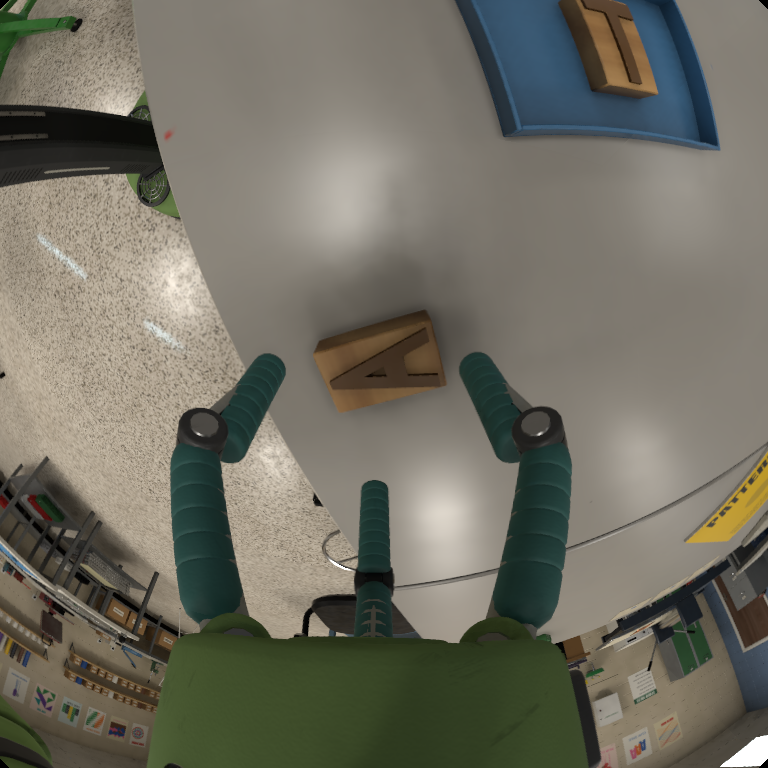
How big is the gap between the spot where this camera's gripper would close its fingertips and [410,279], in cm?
9.4

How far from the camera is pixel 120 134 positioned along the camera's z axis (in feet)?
1.324

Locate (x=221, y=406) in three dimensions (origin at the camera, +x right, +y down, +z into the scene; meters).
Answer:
(-0.047, 0.007, 0.086)

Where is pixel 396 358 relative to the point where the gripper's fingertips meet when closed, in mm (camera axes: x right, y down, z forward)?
(12, -31, 51)

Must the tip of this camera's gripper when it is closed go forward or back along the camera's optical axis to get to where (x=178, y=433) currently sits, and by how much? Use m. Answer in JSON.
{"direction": "back", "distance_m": 0.059}

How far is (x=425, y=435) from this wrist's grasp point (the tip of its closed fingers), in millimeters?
118

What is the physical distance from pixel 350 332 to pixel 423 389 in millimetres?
56

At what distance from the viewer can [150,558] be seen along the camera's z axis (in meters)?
2.323

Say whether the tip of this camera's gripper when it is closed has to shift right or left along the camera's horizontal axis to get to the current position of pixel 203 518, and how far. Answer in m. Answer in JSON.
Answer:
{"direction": "left", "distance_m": 0.033}

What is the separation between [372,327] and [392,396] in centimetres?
4.3

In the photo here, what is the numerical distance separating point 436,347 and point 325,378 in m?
0.067

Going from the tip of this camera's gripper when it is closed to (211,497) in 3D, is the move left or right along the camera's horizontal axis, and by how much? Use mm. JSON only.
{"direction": "left", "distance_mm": 34}

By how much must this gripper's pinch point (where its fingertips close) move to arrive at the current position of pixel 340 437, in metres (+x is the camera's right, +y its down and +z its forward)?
(-0.028, 0.024, 0.111)

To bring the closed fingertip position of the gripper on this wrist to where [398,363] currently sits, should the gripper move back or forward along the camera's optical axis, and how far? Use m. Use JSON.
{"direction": "forward", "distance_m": 0.053}

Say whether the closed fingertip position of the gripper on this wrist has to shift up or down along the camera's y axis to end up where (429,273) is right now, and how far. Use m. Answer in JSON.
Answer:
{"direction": "up", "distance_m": 0.080}

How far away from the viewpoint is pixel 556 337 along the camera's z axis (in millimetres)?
197

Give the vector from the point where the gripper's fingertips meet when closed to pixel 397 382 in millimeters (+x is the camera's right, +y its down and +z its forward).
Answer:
(12, -17, 59)

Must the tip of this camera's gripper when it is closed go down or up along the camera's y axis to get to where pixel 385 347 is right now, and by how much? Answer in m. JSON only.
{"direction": "up", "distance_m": 0.037}

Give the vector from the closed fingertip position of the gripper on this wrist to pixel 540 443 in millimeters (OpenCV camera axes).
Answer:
(42, -2, -59)

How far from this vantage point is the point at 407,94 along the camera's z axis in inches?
4.84
